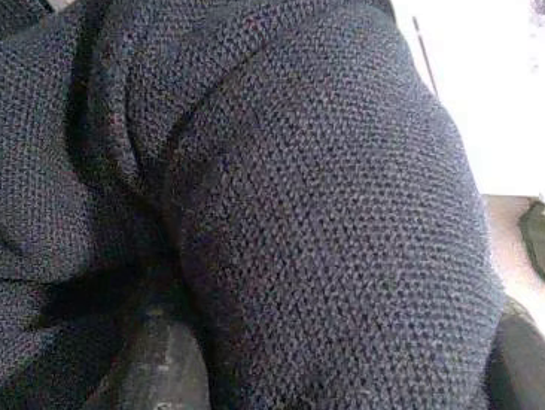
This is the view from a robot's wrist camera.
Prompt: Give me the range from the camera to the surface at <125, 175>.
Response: The depth is 8.6 centimeters.

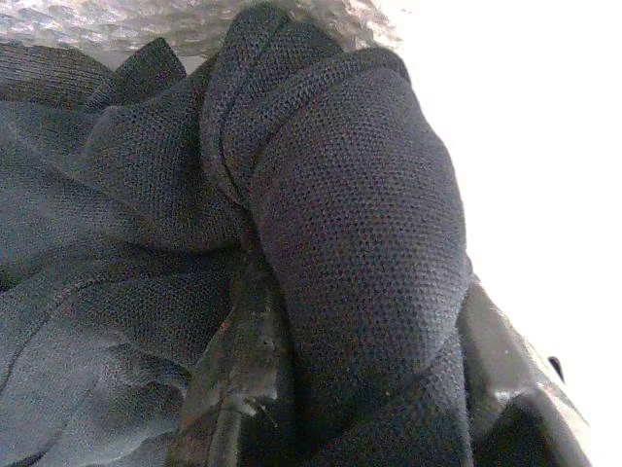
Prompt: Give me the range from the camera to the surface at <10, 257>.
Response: The depth is 12.0 centimeters.

